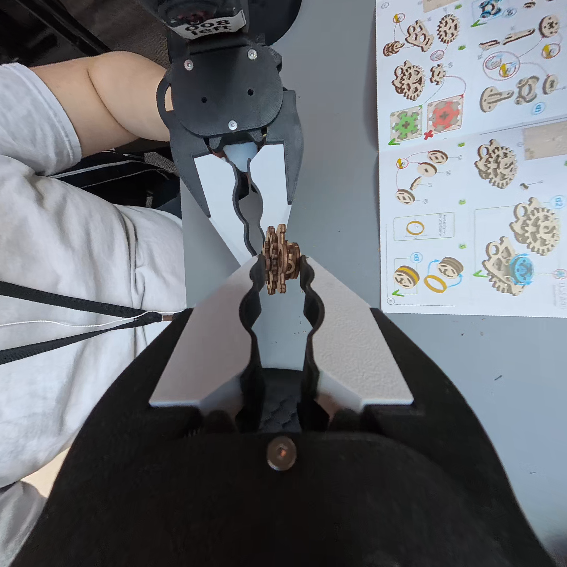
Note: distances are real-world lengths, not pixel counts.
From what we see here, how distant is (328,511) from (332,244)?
0.231 meters

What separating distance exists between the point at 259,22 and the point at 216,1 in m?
0.240

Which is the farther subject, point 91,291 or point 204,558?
point 91,291

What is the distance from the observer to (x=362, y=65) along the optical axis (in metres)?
0.243

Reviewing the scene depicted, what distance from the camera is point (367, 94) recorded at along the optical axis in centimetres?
24.1

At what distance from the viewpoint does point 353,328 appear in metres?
0.085

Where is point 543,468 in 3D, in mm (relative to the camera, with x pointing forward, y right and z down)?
(190, 198, 140)

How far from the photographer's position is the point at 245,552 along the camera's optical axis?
0.129 feet

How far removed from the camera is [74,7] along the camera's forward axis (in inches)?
64.75

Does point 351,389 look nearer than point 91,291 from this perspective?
Yes

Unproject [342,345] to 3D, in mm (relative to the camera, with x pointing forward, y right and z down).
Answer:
(79, 19, 20)

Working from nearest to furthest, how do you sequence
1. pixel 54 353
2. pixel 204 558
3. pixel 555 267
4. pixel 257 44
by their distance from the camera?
1. pixel 204 558
2. pixel 257 44
3. pixel 555 267
4. pixel 54 353

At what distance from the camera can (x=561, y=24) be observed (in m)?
0.173

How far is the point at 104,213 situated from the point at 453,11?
1.438ft

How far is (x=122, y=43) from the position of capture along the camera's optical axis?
1468mm

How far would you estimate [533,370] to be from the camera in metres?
0.192

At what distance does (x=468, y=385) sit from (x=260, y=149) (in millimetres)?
256

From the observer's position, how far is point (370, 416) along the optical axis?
0.062m

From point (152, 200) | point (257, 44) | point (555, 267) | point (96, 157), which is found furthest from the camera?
point (152, 200)

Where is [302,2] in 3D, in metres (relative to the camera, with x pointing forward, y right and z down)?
(0.268, 0.021, -0.309)

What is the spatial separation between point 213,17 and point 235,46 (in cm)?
3.8

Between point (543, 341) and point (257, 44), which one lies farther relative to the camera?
point (543, 341)

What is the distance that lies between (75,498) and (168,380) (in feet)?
0.087
